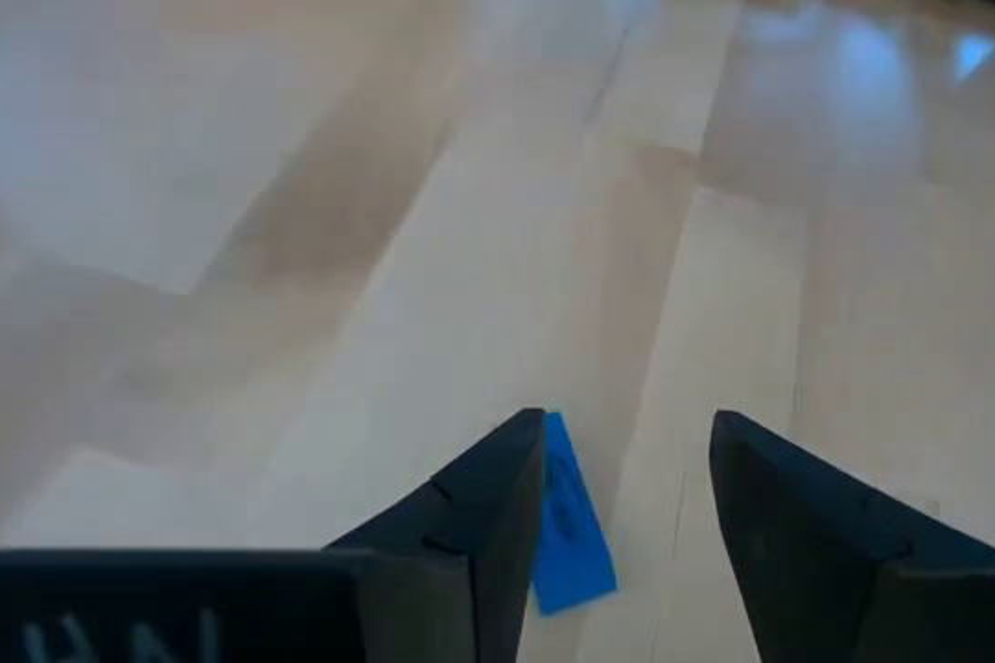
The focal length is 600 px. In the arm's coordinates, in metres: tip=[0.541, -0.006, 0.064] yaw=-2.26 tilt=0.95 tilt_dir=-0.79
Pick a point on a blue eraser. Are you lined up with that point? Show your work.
Blue eraser: pixel (573, 577)
Going straight down, the gripper lands at: (585, 530)
Error right in the image ~ -0.003 m
Error up in the image ~ -0.012 m
Image right, in the arm's axes = (cos(yaw), sin(yaw)) = (cos(-2.26), sin(-2.26)) = (-0.636, -0.772)
Image up, in the arm's axes = (-sin(yaw), cos(yaw)) = (0.772, -0.636)
Move = error right * image right + error up * image up = -0.003 * (-0.636, -0.772) + (-0.012) * (0.772, -0.636) = (-0.007, 0.010) m
New position = tip + move = (0.541, -0.006) + (-0.007, 0.010) = (0.534, 0.004) m
Distance to move = sqrt((-0.007)**2 + 0.010**2) = 0.012 m
Lined up (within 0.02 m)? 0.012 < 0.02, so yes
